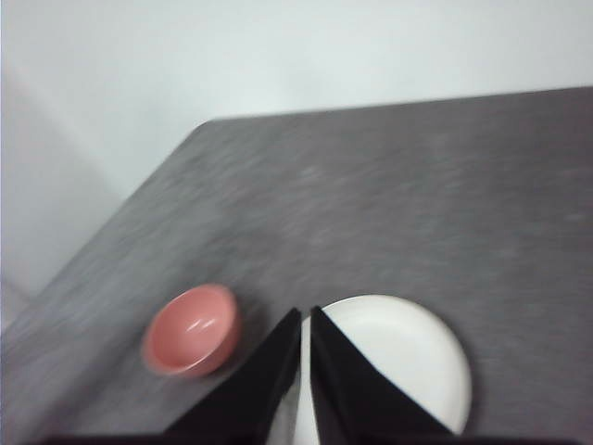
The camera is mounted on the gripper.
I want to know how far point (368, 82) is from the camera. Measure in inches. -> Around 31.4 inches
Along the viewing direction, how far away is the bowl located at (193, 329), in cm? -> Around 55.8 centimetres
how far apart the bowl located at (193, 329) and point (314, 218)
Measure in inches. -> Around 9.5 inches
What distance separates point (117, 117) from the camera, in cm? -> Around 118.8 centimetres
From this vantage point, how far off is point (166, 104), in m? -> Around 1.062 metres
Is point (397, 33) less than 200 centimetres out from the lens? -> Yes
